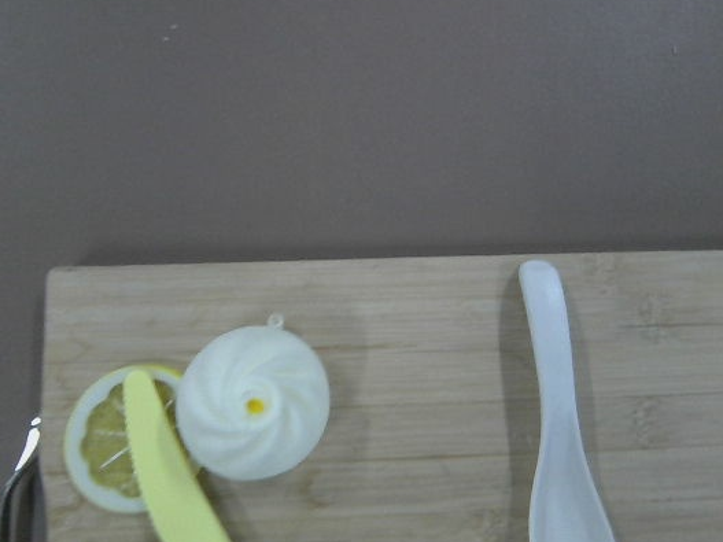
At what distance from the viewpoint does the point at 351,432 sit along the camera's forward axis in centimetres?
27.7

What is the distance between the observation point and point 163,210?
0.298 metres

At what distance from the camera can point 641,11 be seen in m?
0.321

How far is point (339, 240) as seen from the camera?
0.301 metres

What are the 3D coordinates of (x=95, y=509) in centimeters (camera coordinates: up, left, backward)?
(-9.8, 11.0, -26.7)

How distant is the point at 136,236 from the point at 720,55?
304mm

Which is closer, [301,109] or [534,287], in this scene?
[534,287]

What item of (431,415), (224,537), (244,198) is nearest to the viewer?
(224,537)

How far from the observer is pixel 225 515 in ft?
0.884

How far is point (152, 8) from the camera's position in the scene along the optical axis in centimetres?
31.0

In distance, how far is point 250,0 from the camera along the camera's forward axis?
1.026ft

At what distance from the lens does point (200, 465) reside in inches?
10.53

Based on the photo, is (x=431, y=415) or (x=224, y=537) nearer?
(x=224, y=537)

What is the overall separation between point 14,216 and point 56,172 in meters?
0.027

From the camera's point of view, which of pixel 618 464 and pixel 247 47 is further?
pixel 247 47

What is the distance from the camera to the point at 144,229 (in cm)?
29.7

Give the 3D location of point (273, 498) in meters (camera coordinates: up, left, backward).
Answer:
(-0.096, 0.037, -0.271)

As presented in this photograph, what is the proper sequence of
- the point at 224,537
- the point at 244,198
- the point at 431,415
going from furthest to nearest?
the point at 244,198 > the point at 431,415 > the point at 224,537

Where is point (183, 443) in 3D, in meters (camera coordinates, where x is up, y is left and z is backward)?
(-0.071, 0.074, -0.267)

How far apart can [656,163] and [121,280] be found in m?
0.259

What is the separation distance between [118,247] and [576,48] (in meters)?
0.243

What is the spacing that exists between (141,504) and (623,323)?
222 mm

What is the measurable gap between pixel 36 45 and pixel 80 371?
158 millimetres
